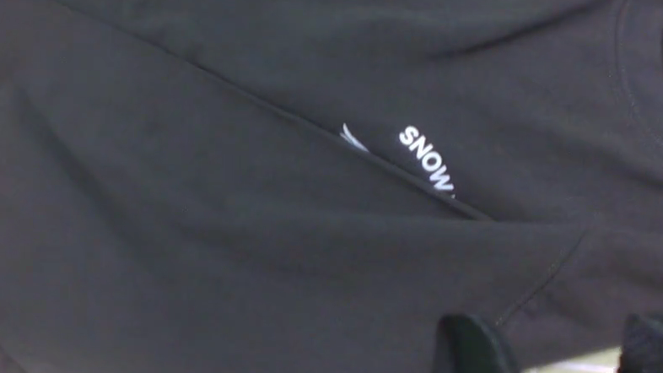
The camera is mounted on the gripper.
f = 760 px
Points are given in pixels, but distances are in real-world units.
Operator: Say how far the spot at 62,67 is from the spot at 22,211.
Robot: Estimated: 7.9 centimetres.
Operator: Say how far the spot at 379,185 is from the spot at 509,325.
Robot: Estimated: 8.8 centimetres.
Operator: Say how far the spot at 86,293 is from the spot at 322,84.
Robot: Estimated: 15.7 centimetres.
Operator: Depth reading at the spot at 322,84?
Robot: It's about 39.3 centimetres away.
Operator: For this image, determine the depth of the spot at 509,325.
Robot: Approximately 35.6 centimetres.
Operator: At what distance from the camera does the spot at 379,185 appear?
Robot: Around 37.7 centimetres.
